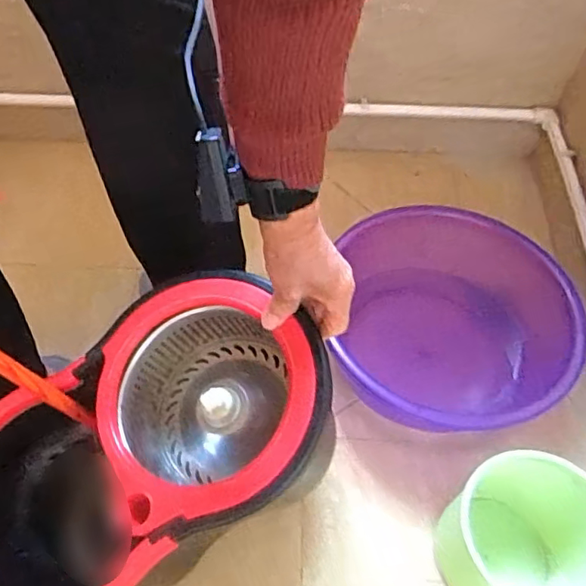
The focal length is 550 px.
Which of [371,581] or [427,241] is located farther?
[427,241]

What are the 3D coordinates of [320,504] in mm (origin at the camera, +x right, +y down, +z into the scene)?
(38, 300, 762)

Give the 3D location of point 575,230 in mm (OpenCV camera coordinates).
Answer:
(456, -96, 971)

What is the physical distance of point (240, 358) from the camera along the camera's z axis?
0.65m

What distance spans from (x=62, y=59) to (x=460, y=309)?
2.471ft

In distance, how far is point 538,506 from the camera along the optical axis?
28.10 inches

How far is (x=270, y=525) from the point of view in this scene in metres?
0.74

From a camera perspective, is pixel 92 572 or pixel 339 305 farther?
pixel 92 572

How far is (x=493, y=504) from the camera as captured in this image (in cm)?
75.9

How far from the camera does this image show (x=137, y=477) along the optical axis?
1.612 feet

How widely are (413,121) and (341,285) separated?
2.664ft

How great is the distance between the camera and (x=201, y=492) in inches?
18.88

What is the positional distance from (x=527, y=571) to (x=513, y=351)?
34.5 centimetres

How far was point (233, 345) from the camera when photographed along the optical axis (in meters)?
0.66

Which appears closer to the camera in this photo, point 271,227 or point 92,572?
point 271,227

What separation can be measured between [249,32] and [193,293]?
0.955 feet

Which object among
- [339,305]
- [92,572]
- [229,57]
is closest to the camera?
[229,57]

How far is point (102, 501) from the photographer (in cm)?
67.4

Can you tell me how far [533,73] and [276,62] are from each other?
885mm

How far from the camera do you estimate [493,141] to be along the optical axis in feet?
3.79

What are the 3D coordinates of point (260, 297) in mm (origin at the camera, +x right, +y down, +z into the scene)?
(-34, 6, 558)

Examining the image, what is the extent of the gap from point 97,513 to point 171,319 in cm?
29.7

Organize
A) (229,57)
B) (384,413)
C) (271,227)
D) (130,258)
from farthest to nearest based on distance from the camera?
1. (130,258)
2. (384,413)
3. (271,227)
4. (229,57)
